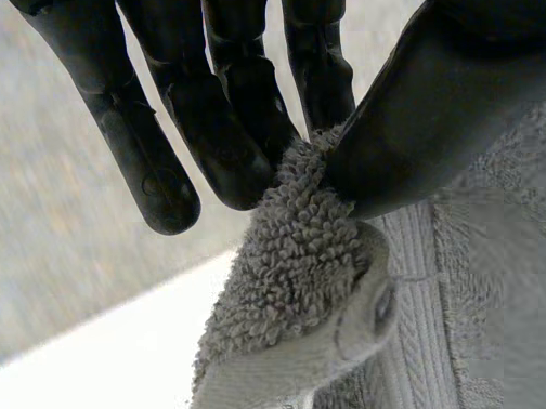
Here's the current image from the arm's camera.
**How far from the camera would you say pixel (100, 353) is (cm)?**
~52.9 cm.

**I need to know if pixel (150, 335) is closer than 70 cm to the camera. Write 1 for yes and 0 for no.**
1

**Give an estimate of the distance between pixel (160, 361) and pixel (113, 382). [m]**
~0.054 m.

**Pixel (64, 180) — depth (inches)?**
~24.1 in.

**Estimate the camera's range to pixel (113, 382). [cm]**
~46.0 cm.

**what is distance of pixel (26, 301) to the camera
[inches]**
~23.7 in.

